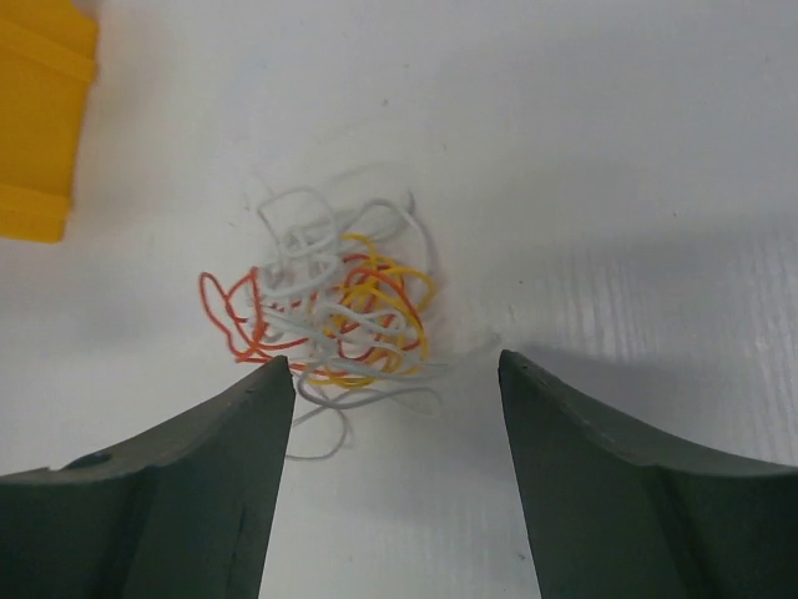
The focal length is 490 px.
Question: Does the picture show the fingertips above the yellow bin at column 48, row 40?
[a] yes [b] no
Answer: b

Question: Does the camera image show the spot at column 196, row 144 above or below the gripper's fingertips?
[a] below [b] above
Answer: b

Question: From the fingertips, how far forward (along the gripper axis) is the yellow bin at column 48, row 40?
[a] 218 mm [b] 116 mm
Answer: a

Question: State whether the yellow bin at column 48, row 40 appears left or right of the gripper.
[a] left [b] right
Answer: a

